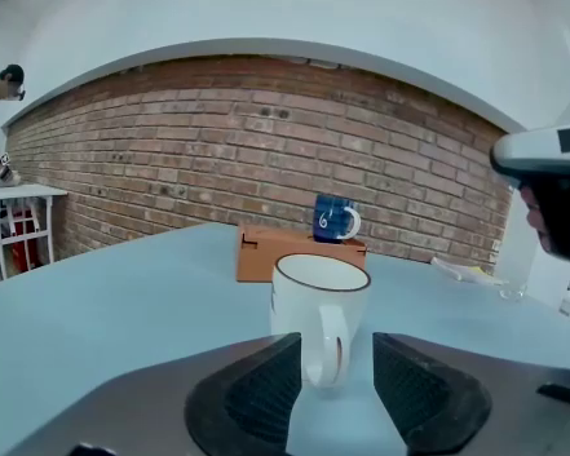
How far from the camera would you say the spot at pixel <229, 196> is (cm)? Answer in a sentence.
I'd say 75.3 centimetres.
Let me know the depth of the spot at pixel <500, 305>. [cm] Answer in a sentence.
Its depth is about 26.6 centimetres.
Tell me the distance from the viewpoint to the orange box located at <295, 246>. [cm] Tell me briefly.
32.1 centimetres, roughly.
Say which is nearer to the lens: the spot at pixel <175, 342> or the blue cup located at <335, 220>. Answer in a sentence.
That's the spot at pixel <175, 342>.
the depth at the spot at pixel <410, 233> (cm)? Answer in a sentence.
That's 63.2 centimetres.
Give me the depth of the spot at pixel <322, 94>. [cm] Answer in a sentence.
It's about 64.6 centimetres away.
I'd like the distance from the camera to the spot at pixel <230, 80>. [cm] Answer in a sentence.
The camera is 70.7 centimetres from the spot at pixel <230, 80>.
